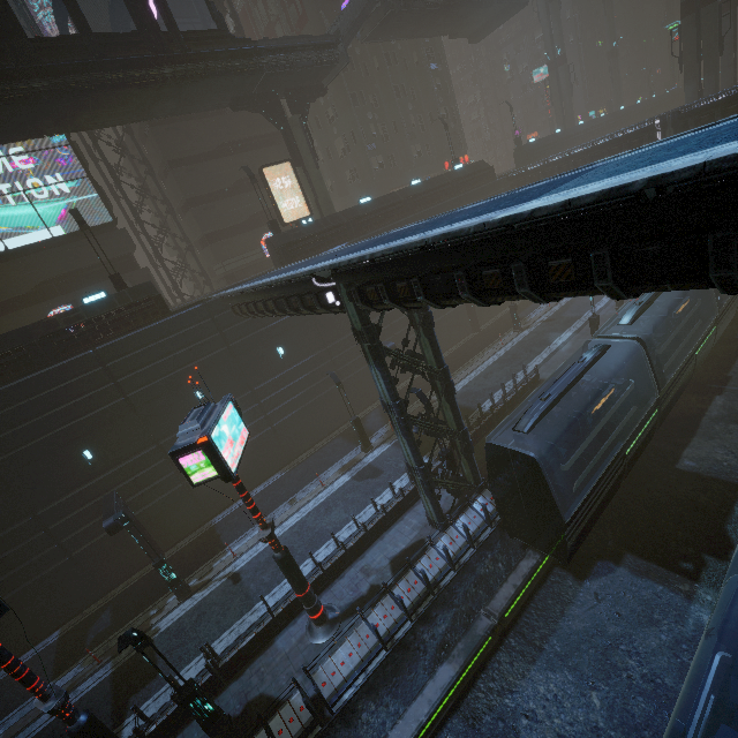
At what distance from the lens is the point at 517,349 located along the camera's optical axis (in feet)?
94.3

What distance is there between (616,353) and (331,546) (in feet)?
50.5

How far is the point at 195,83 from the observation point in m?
21.4

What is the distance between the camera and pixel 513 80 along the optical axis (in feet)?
220

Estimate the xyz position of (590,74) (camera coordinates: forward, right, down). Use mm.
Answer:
(63125, 37974, -50401)

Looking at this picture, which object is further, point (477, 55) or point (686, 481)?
point (477, 55)

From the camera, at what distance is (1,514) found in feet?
57.2

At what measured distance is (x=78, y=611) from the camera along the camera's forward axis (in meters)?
19.6

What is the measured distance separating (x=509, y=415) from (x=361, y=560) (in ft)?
38.1

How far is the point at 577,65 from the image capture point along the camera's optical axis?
59.2 m

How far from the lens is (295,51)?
23797 millimetres

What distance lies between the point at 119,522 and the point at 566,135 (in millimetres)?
54273

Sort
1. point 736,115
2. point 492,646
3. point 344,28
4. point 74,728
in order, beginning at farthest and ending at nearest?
1. point 344,28
2. point 492,646
3. point 74,728
4. point 736,115

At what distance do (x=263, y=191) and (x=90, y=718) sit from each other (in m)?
34.5

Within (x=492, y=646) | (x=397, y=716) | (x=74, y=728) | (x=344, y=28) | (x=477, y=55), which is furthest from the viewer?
(x=477, y=55)

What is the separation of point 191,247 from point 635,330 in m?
31.7

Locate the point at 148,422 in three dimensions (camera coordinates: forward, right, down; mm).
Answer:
(20547, -12296, 2986)

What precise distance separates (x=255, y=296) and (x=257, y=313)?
53.9 inches

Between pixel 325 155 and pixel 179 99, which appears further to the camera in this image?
pixel 325 155

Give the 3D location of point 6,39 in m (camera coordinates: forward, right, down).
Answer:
(16.30, -16.02, -14.54)

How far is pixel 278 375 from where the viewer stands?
24.5 metres

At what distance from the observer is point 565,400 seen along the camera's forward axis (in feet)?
49.5

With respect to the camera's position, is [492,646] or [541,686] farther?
[492,646]
